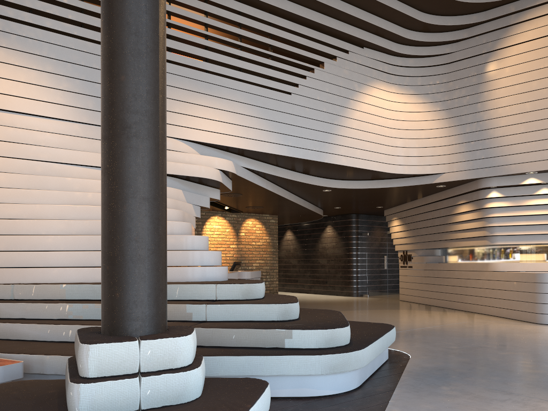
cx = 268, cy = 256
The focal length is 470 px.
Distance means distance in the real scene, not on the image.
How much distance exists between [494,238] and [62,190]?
7.98m

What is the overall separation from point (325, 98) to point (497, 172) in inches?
137

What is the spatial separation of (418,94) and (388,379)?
23.0ft

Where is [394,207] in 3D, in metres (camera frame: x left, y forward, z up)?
(-3.63, 13.64, 1.41)

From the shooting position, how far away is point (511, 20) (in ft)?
28.0

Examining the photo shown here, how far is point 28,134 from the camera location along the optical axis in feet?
18.1

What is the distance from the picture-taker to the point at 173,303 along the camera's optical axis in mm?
4554

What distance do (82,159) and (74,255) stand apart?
137 centimetres

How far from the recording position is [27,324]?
4.53 m

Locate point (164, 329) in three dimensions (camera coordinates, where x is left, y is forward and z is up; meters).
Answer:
(0.61, 2.76, -0.43)

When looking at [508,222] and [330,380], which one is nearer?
[330,380]

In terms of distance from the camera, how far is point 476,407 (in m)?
3.58

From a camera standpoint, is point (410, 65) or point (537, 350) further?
point (410, 65)

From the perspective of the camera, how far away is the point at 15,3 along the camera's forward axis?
5486 mm

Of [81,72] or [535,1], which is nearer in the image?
[81,72]

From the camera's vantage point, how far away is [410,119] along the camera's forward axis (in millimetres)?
9513

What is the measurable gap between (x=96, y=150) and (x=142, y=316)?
4042 mm

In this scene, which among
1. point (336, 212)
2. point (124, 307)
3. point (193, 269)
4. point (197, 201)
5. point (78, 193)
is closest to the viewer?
point (124, 307)

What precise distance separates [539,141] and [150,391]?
8.42 m

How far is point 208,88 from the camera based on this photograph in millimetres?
6961

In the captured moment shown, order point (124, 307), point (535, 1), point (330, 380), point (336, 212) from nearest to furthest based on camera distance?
point (124, 307) < point (330, 380) < point (535, 1) < point (336, 212)

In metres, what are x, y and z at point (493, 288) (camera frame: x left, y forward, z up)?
(-4.57, 9.58, -0.64)

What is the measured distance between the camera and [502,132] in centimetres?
870
